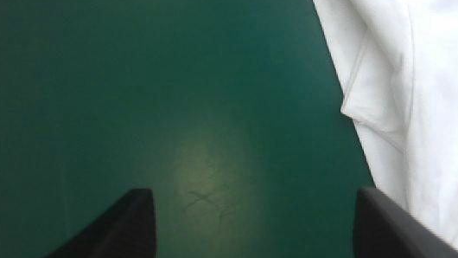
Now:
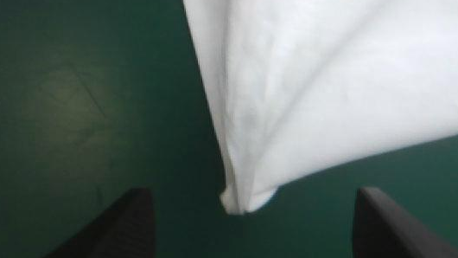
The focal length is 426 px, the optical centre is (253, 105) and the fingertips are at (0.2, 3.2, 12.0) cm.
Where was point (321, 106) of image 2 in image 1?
out of view
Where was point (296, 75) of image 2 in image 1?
out of view
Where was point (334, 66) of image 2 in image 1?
out of view
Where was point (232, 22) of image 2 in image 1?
[412, 182]
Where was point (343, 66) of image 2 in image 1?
out of view
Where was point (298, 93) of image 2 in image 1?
out of view
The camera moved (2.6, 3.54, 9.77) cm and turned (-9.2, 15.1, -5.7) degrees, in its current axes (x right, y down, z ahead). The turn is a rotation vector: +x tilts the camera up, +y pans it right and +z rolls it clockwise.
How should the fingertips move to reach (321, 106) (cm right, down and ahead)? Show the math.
Match in image 1: out of view, so can't triangulate
Estimated depth: about 17.0 cm
Right of the camera = (x - centre x) * depth / focal length = (321 - 253) * 17.0 / 426 = 2.7 cm
Down from the camera = (y - centre y) * depth / focal length = (106 - 105) * 17.0 / 426 = 0.0 cm
Offset = (right, down, depth) - fingertips = (2.7, 0.0, 17.0) - (0.2, 3.2, 12.0) = (2.5, -3.2, 5.0) cm
Between the fingers? no
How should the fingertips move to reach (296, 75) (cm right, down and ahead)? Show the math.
Match in image 1: out of view, so can't triangulate
Estimated depth: about 16.2 cm
Right of the camera = (x - centre x) * depth / focal length = (296 - 253) * 16.2 / 426 = 1.6 cm
Down from the camera = (y - centre y) * depth / focal length = (75 - 105) * 16.2 / 426 = -1.1 cm
Offset = (right, down, depth) - fingertips = (1.6, -1.1, 16.2) - (0.2, 3.2, 12.0) = (1.4, -4.3, 4.2) cm
Between the fingers? no
